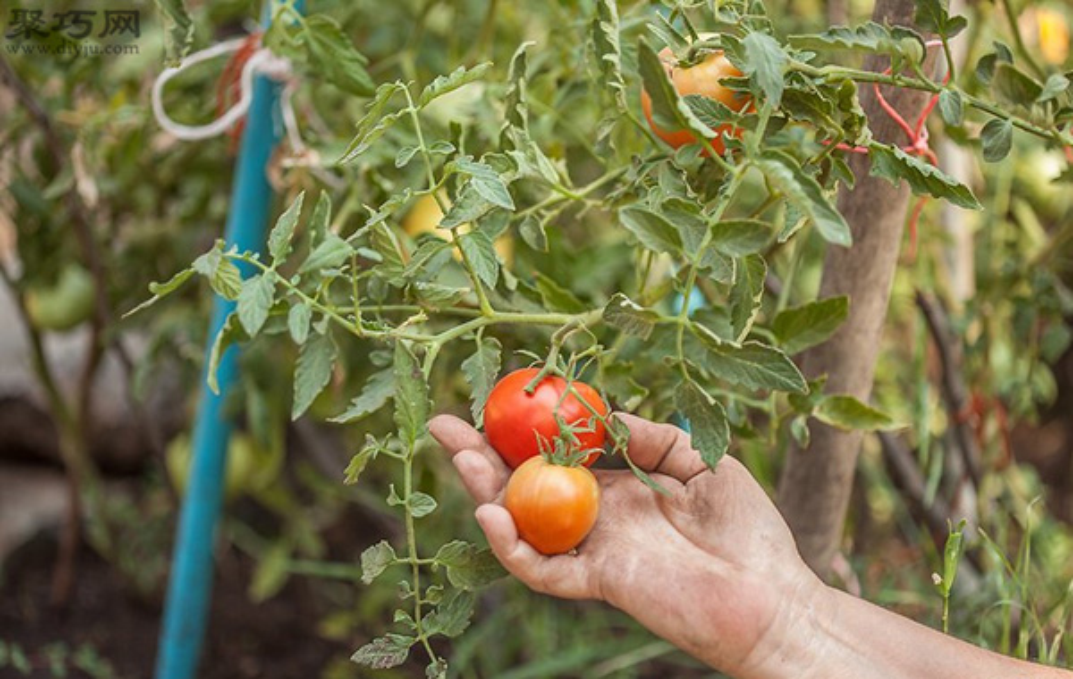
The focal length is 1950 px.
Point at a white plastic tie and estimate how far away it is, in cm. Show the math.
Location: (245, 95)
Edge pixels: (152, 102), (294, 84)
Span in pixels = √((294 - 152)² + (102 - 84)²) = 143 px
True span ≈ 10.9 cm
Distance from the camera = focal length × true span / span in pixels = 1950 × 10.9 / 143 = 148.6 cm
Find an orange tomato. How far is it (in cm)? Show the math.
Location: (698, 86)
Edge pixels: (666, 142), (725, 56)
Span in pixels = √((725 - 666)² + (142 - 56)²) = 104 px
True span ≈ 5.9 cm
Distance from the camera = focal length × true span / span in pixels = 1950 × 5.9 / 104 = 110.6 cm
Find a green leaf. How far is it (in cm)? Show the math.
Location: (866, 41)
Edge pixels: (789, 38), (923, 43)
Span in pixels = √((923 - 789)² + (43 - 38)²) = 134 px
True span ≈ 7.2 cm
Distance from the camera = focal length × true span / span in pixels = 1950 × 7.2 / 134 = 104.8 cm
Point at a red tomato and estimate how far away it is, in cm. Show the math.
Location: (537, 415)
Edge pixels: (485, 417), (607, 413)
Span in pixels = √((607 - 485)² + (417 - 413)²) = 122 px
True span ≈ 6.8 cm
Distance from the camera = focal length × true span / span in pixels = 1950 × 6.8 / 122 = 108.7 cm
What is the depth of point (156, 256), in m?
1.79
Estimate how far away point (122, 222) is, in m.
1.83
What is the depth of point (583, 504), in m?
1.06
